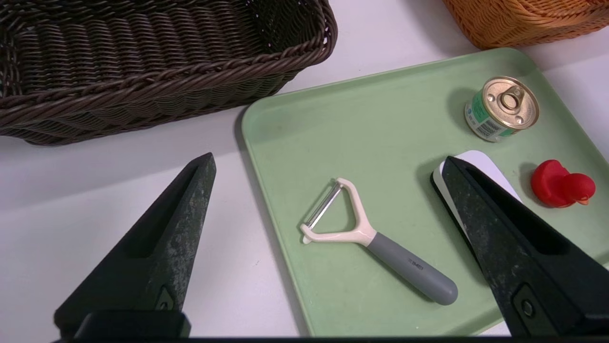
range to the point at <97, 43> (millimeters)	303
range to the point at <100, 58> (millimeters)	298
range to the point at <62, 124> (millimeters)	228
range to the point at <387, 16> (millimeters)	403
